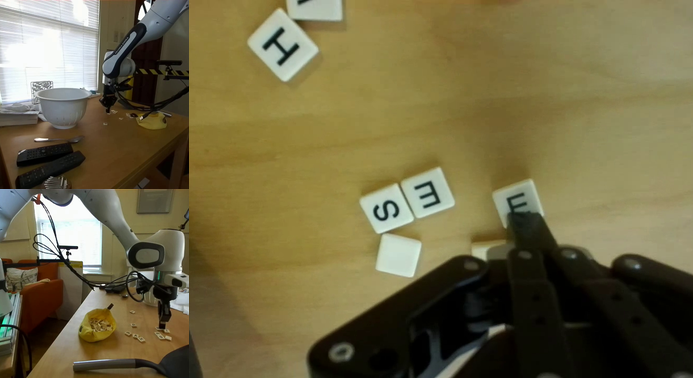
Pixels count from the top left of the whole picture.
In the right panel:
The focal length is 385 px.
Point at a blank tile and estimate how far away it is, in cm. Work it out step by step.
Location: (399, 255)
Opposite edges: (378, 250), (418, 259)
Apparent size = √((418 - 378)² + (259 - 250)²) = 41 px
True size ≈ 1.9 cm
Depth = focal length · true size / apparent size = 385 · 1.9 / 41 = 17.8 cm
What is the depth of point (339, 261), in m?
0.185
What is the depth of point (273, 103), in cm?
15.6
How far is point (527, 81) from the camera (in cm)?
15.2
